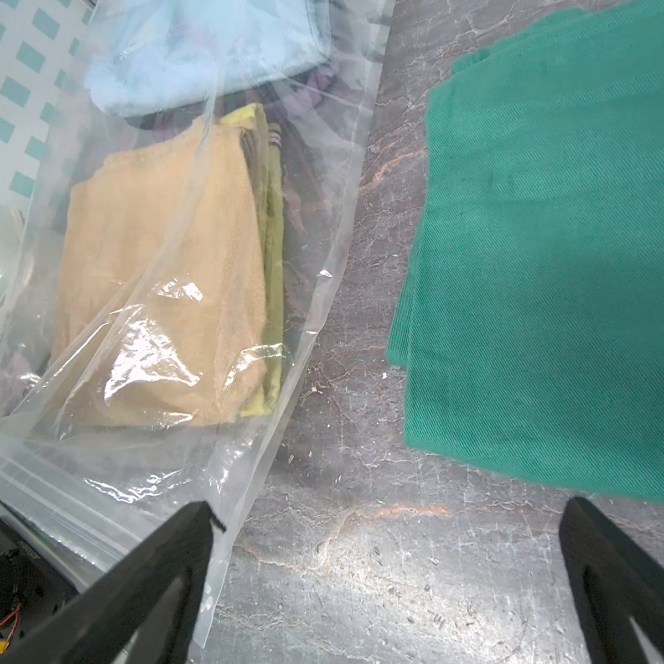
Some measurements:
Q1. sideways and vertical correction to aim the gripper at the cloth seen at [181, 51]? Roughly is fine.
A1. 20 centimetres left, 15 centimetres up

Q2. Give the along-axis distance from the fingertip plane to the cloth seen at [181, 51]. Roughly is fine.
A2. 37 centimetres

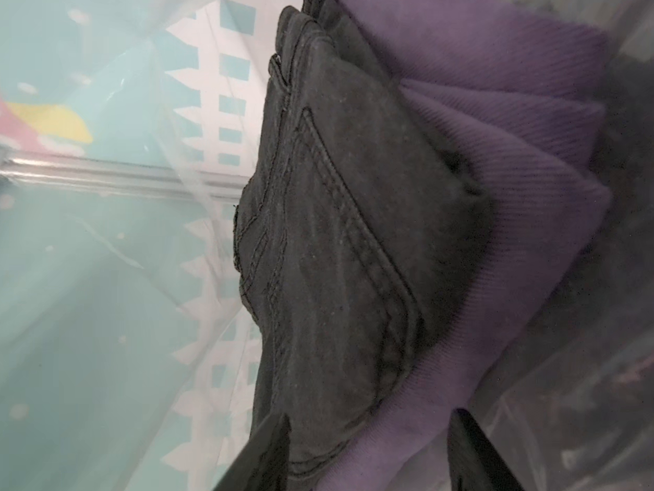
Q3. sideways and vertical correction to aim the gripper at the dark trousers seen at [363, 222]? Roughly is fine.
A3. 0 centimetres left, 4 centimetres up

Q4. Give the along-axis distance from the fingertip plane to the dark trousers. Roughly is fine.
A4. 4 centimetres

